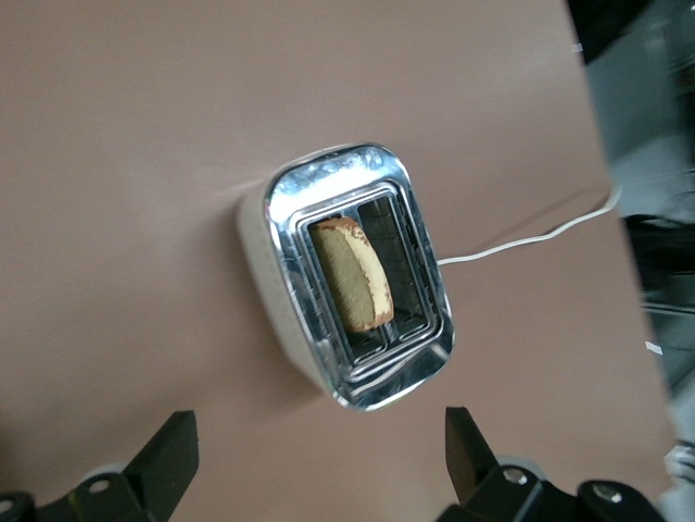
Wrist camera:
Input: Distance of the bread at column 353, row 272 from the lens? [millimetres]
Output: 366
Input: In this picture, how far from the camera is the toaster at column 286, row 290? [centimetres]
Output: 37.6
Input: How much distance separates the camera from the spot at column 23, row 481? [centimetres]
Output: 44.3
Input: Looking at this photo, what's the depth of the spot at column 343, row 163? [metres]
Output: 0.385
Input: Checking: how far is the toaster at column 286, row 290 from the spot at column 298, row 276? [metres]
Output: 0.017
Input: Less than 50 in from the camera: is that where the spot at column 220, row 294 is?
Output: yes
